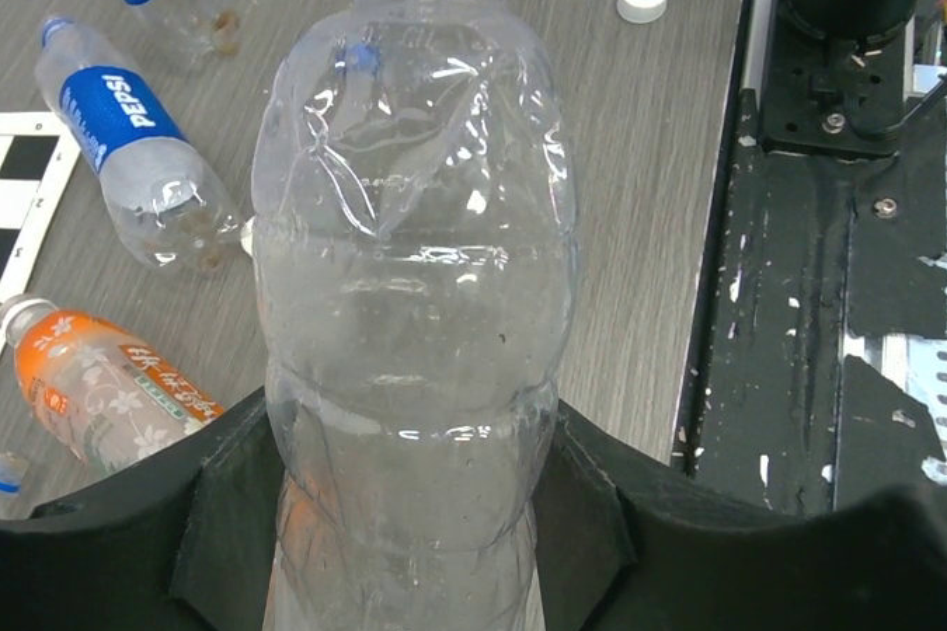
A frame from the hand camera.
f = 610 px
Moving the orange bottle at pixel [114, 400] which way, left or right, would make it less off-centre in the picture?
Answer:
Right
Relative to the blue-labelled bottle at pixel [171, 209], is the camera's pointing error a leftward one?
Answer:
No
